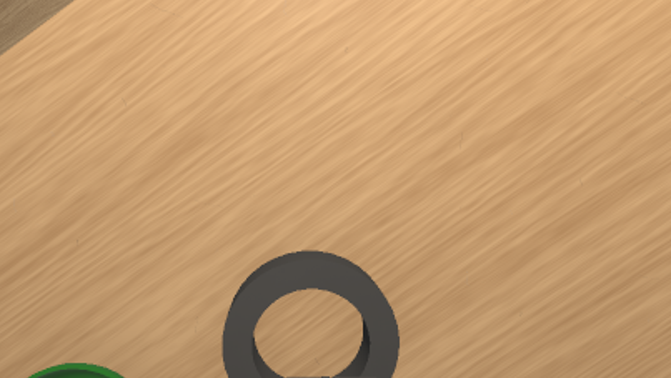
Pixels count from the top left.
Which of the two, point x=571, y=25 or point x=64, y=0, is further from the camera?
point x=64, y=0

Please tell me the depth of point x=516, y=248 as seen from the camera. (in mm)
318

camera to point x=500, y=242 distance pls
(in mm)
316

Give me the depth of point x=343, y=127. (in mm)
295

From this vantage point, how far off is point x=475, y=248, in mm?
314

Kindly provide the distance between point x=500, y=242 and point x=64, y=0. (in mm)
1109

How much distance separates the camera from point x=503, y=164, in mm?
311

